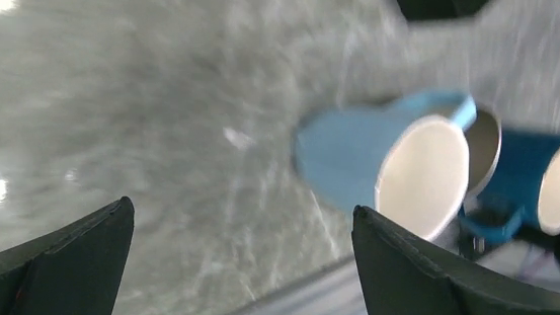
(1) How far across, left or right, is the handle near [496, 235] from the jaws (centimetres)? Answer in JSON. Count right as positive.
Solution: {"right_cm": 20.4}
(2) What's the approach-axis offset to the handle near [496, 235] from the fingertips (centimetres)? Answer in JSON.
Solution: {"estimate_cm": 8.4}
